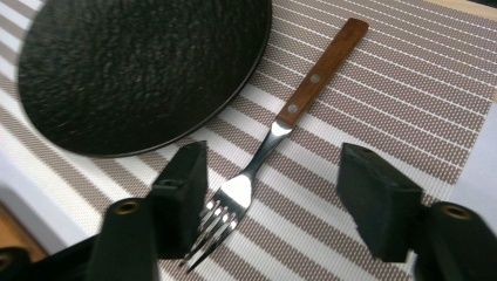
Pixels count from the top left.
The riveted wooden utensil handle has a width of 1.5 centimeters.
